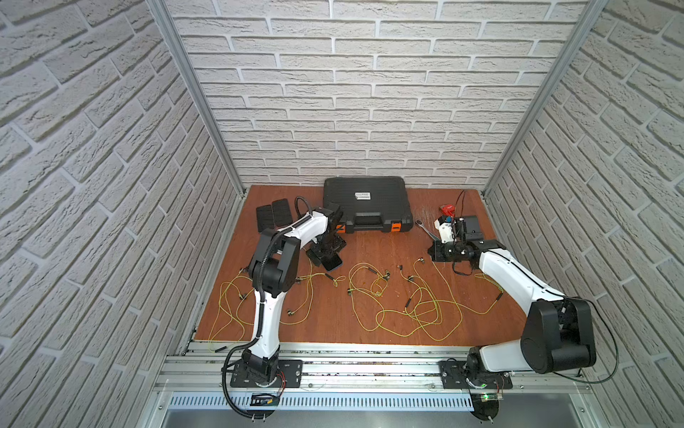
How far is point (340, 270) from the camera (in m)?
0.973
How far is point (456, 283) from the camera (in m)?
0.947
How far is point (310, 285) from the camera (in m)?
0.935
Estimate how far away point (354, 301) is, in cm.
89.5
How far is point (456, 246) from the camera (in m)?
0.746
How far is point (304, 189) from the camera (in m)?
1.246
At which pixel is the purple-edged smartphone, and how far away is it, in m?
(265, 215), 1.132 m
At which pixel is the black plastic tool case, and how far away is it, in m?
(363, 200), 1.099 m
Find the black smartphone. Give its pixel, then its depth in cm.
(281, 216), 115.1 cm
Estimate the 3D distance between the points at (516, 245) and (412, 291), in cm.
50.1
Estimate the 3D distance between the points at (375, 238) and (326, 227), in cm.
36.3
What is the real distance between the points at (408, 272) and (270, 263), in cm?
56.4
